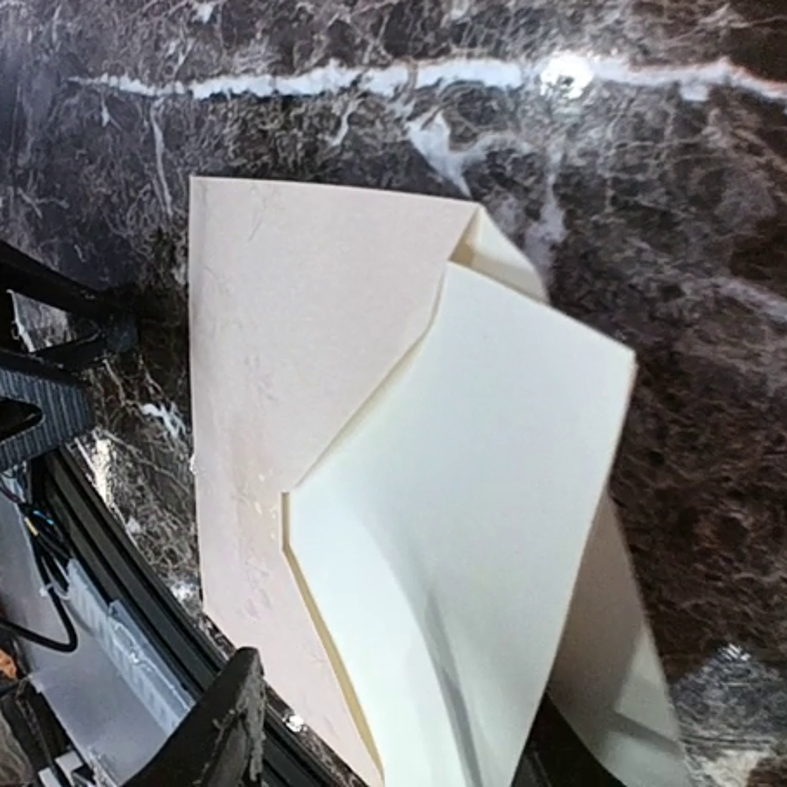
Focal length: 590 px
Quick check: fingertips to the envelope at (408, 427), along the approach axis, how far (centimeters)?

5.0

